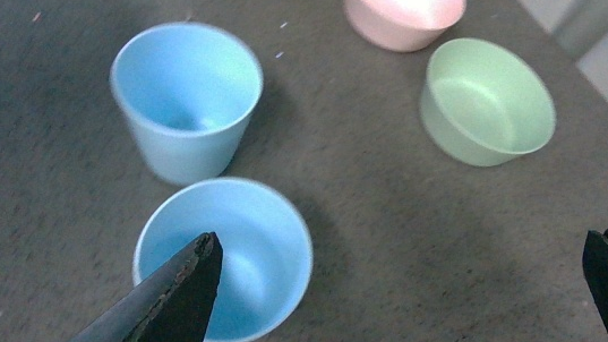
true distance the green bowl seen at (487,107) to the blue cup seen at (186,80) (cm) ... 27.4
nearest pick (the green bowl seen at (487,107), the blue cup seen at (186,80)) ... blue cup
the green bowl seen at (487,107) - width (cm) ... 11.9
